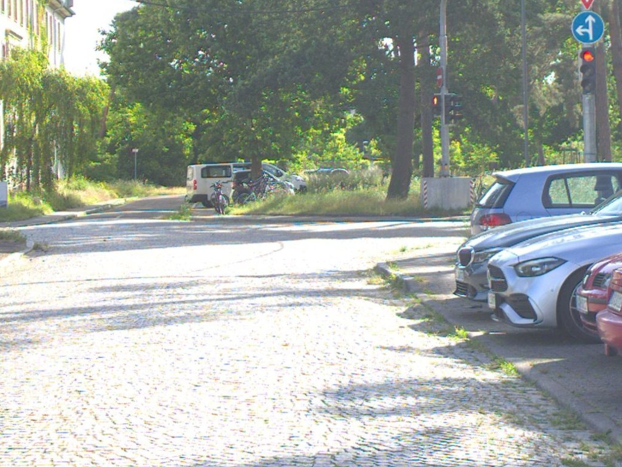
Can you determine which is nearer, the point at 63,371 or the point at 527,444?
the point at 527,444

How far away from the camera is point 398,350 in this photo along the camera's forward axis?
17.2 meters

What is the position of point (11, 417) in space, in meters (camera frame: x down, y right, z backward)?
(1.11, -1.81, -12.50)

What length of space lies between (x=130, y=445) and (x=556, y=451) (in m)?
2.34

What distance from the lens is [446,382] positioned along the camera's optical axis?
14680mm

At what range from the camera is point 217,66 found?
7763cm

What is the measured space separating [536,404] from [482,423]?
137cm

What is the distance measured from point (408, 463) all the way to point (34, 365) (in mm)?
5726

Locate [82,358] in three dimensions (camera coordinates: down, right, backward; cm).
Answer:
(99, -183, -1653)

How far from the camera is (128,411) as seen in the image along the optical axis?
1278 cm

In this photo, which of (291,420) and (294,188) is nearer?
(291,420)

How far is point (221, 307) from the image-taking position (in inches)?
870

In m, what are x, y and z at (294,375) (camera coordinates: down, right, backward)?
(1.02, -0.12, -15.03)

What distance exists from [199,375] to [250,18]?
62194mm

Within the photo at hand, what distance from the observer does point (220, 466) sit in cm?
1061

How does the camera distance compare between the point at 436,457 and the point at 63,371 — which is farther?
the point at 63,371

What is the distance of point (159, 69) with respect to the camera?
79.4m

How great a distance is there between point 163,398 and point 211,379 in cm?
115

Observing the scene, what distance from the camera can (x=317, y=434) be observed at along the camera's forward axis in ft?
38.9

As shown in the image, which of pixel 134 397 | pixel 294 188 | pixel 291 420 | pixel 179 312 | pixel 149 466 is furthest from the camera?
pixel 294 188

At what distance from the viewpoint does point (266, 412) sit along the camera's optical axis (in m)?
12.9

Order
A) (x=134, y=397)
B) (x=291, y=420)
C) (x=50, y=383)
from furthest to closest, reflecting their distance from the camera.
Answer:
(x=50, y=383), (x=134, y=397), (x=291, y=420)

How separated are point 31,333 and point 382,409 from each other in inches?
273
